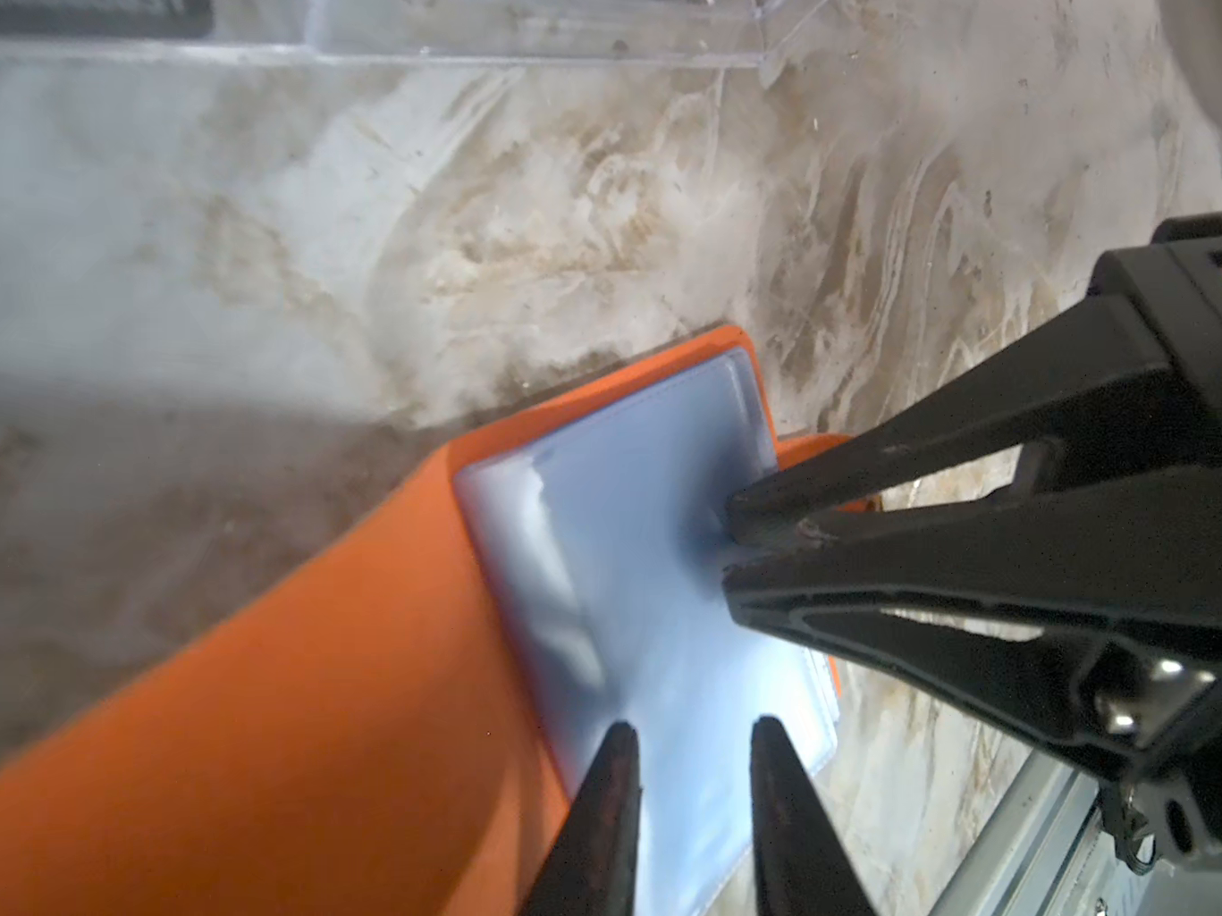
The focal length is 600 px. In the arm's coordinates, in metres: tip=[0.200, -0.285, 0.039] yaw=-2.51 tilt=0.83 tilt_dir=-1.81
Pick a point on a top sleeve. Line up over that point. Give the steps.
Top sleeve: pixel (636, 578)
Spot straight below the gripper: (612, 717)
Gap right in the picture ≈ 0.005 m
Gap up in the picture ≈ 0.022 m
Picture right, in the arm's axes = (cos(yaw), sin(yaw)) = (cos(-2.51), sin(-2.51)) = (-0.807, -0.590)
Picture up, in the arm's axes = (-sin(yaw), cos(yaw)) = (0.590, -0.807)
Move = gap right × picture right + gap up × picture up = 0.005 × (-0.807, -0.590) + 0.022 × (0.590, -0.807) = (0.009, -0.021) m
New position = tip + move = (0.200, -0.285) + (0.009, -0.021) = (0.209, -0.306) m
Distance to move = √(0.009² + (-0.021)²) = 0.023 m
Already lined up (within 0.02 m)? 0.023 ≥ 0.02, so no
